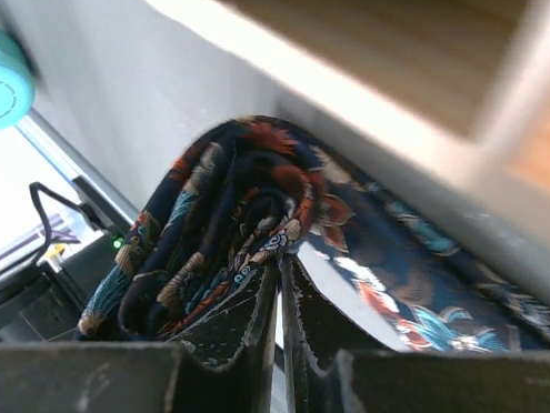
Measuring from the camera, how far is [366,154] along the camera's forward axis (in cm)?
12.7

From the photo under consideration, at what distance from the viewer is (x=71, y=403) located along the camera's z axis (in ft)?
0.102

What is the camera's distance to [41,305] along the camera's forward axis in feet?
1.200

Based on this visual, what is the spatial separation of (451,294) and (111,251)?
353 mm

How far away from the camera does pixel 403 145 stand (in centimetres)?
4.7

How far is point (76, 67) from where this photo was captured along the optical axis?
10.82 inches

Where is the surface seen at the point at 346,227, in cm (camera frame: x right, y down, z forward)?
(2.2, 0.6, 13.5)

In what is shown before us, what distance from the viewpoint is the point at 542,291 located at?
10.8 cm

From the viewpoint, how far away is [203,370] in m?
0.039

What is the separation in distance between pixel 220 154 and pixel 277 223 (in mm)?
29

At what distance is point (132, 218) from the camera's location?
15.35 inches

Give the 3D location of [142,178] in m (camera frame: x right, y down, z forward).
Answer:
(-0.092, -0.020, 0.306)

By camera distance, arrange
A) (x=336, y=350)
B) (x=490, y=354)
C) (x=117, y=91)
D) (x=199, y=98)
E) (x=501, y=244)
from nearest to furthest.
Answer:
1. (x=490, y=354)
2. (x=336, y=350)
3. (x=501, y=244)
4. (x=199, y=98)
5. (x=117, y=91)

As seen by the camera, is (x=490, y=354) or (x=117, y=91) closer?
(x=490, y=354)

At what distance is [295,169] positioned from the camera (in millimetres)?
138

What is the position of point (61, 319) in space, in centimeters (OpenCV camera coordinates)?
(-17.9, 9.5, 37.0)

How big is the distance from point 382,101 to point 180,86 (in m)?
0.156

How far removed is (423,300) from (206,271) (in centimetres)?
6.4

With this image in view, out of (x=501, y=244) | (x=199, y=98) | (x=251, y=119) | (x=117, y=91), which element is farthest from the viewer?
(x=117, y=91)

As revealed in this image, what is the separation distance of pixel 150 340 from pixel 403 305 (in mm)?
75

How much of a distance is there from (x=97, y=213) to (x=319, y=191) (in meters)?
0.369

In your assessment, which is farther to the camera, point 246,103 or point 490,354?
point 246,103

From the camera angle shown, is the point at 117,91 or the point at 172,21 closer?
the point at 172,21
